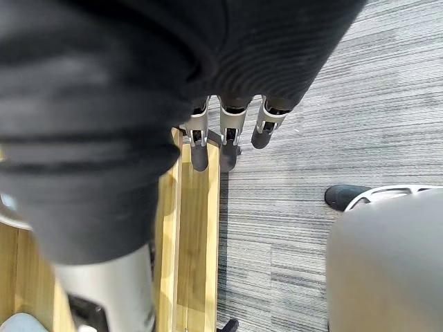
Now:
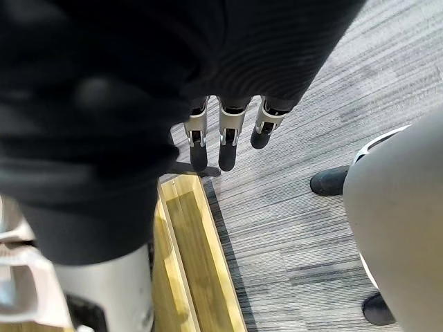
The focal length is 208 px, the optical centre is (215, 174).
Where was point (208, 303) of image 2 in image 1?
[189, 268]
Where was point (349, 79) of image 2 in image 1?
[407, 101]
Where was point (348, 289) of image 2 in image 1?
[322, 300]
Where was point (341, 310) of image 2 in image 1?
[309, 316]
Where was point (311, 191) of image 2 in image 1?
[323, 200]
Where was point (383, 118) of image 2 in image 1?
[424, 153]
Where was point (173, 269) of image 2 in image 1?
[170, 228]
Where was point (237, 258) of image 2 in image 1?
[229, 238]
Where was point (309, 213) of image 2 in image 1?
[313, 220]
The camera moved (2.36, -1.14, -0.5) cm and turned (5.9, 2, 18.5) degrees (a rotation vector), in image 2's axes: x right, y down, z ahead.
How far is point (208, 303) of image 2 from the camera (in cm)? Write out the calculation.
Match in image 1: (189, 268)
Lens distortion: small
With the camera's turn undone = (189, 268) rotated by (-5.9, -2, -18.5) degrees = (217, 300)
Shift in x = 217 - 208 = 9 px, too small to triangulate
Estimated depth: about 55.3 cm
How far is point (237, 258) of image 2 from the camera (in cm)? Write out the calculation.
Match in image 1: (229, 238)
Lens distortion: small
With the camera's turn undone = (229, 238) rotated by (-5.9, -2, -18.5) degrees = (246, 255)
Shift in x = 246 - 237 = 9 px, too small to triangulate
Estimated depth: about 62.8 cm
